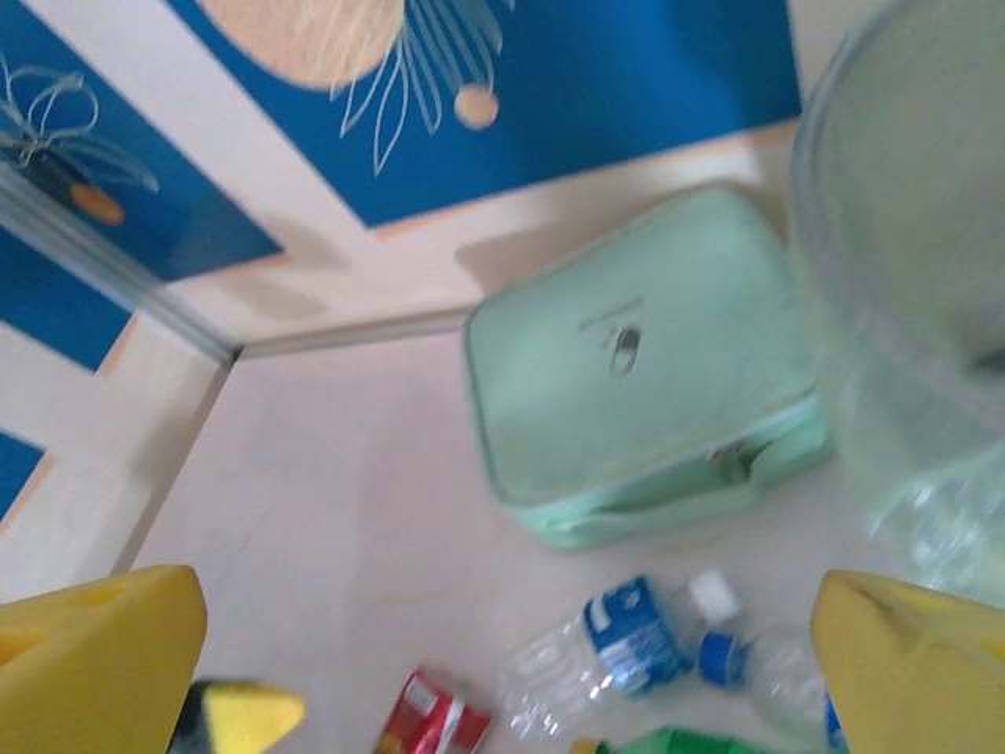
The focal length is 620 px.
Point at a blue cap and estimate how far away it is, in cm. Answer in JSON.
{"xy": [724, 652], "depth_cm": 35.8}
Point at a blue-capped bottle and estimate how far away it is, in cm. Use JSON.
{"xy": [633, 640], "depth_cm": 36.3}
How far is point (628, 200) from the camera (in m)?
0.530
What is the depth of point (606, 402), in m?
0.435
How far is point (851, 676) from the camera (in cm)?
8.5
